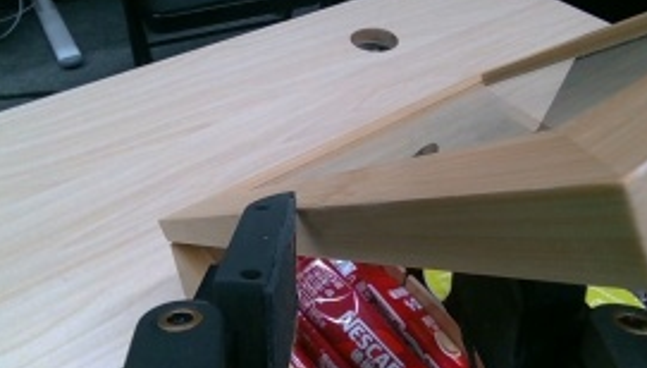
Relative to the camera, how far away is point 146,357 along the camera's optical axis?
6.3cm

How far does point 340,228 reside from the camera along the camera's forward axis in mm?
104

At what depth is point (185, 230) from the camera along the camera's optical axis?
0.758 ft

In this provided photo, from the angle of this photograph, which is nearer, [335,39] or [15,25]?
[335,39]

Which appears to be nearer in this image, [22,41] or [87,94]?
[87,94]

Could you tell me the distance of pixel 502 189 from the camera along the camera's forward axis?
0.225 feet

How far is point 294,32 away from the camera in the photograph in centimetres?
55.1

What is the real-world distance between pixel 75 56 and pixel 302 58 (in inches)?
53.56

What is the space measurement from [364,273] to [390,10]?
0.436 metres

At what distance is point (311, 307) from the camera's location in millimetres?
220

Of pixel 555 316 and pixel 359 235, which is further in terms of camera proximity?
pixel 359 235

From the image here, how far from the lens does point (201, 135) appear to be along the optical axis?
423 millimetres

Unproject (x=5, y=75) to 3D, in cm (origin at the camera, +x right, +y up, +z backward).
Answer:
(-95.2, 32.5, -158.7)

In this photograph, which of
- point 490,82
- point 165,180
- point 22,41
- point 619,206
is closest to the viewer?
point 619,206

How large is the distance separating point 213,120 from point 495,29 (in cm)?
32.9

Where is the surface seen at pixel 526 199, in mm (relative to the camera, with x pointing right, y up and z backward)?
(26, -2, -65)

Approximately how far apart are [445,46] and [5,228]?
0.423 meters

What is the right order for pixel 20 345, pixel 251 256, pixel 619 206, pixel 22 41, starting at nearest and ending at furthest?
1. pixel 619 206
2. pixel 251 256
3. pixel 20 345
4. pixel 22 41

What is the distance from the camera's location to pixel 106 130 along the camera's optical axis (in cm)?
42.5

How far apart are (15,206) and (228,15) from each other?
831 mm

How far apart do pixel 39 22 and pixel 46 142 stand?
1679 mm

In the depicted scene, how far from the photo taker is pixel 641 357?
62 millimetres

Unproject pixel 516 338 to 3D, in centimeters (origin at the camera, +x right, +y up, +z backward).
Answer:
(3.0, -2.3, -7.7)
